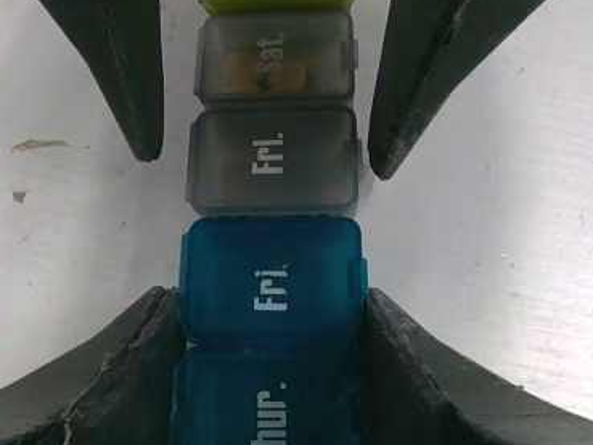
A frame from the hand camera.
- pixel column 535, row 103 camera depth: 17 cm.
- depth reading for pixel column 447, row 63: 11 cm.
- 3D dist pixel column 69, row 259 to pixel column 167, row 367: 5 cm.
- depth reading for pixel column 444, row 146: 17 cm.
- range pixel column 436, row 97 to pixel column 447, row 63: 1 cm.
